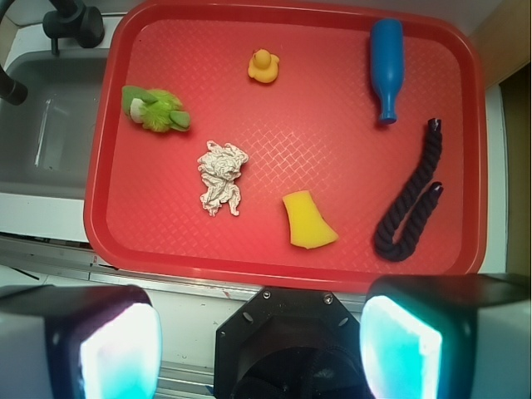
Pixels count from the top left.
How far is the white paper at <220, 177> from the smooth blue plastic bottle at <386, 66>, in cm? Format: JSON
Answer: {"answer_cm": 20.1}
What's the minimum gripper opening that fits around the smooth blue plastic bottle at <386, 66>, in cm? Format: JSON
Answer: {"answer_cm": 3.2}
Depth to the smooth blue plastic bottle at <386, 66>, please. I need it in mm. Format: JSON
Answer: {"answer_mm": 266}
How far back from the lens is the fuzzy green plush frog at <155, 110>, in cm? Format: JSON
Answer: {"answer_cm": 26.1}
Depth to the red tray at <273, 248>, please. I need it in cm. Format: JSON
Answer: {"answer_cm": 28.2}
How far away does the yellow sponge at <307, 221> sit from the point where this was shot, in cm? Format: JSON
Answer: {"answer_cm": 25.4}
